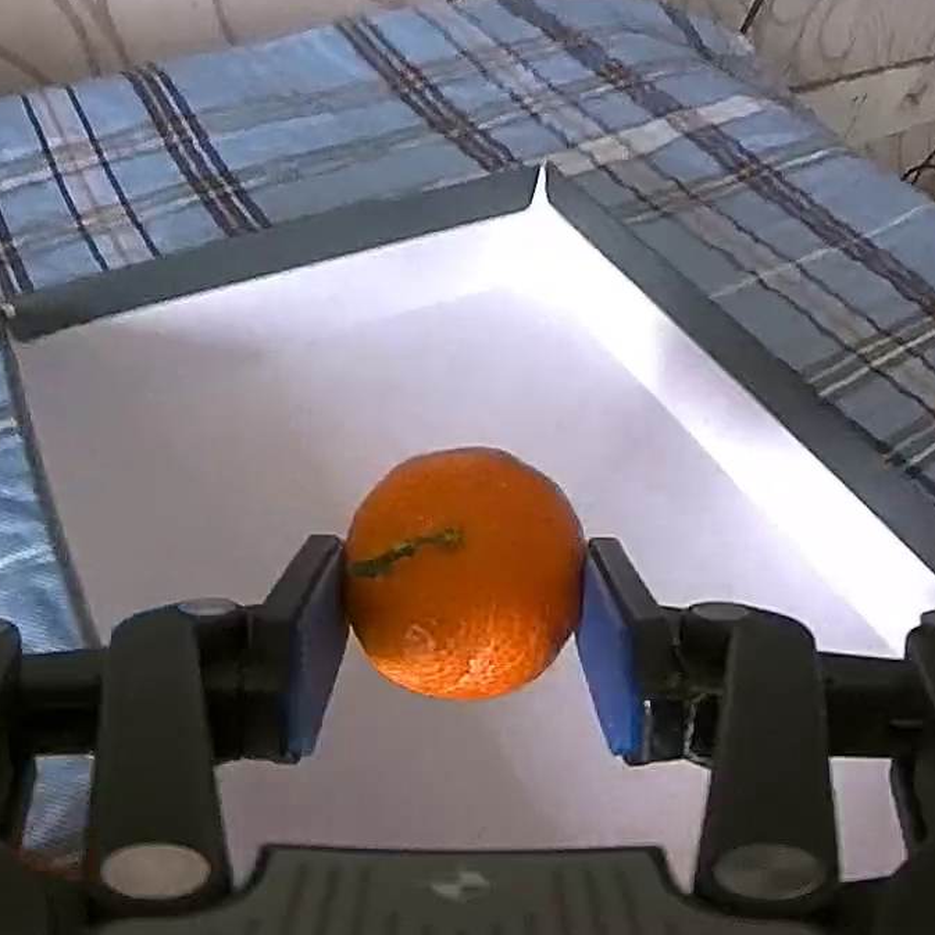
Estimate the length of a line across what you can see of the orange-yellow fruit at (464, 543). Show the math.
Physical size ~ 3.6 cm
Edges: (464, 449), (464, 699)
Apparent size = 699 - 449 = 250 px
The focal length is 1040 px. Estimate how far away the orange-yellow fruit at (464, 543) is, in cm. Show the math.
Distance = focal length * physical size / apparent size = 1040 * 3.6 / 250 = 15.0 cm
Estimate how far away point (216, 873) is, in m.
0.060
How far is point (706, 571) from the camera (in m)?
0.249
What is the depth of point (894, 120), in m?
1.015
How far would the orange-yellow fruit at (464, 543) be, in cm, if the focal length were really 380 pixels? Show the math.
Distance = focal length * physical size / apparent size = 380 * 3.6 / 250 = 5.5 cm
